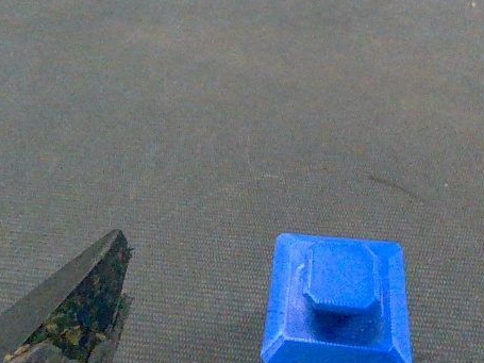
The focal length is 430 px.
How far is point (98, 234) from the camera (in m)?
0.247
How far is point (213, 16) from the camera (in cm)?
42.5
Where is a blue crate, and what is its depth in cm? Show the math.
Location: (336, 344)
Opposite edges: (267, 316), (407, 316)
Span in pixels = 407 - 267 = 140 px
Actual span ≈ 4.2 cm
Distance from the camera = focal length · actual span / span in pixels = 430 · 4.2 / 140 = 12.9 cm
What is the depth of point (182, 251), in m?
0.237
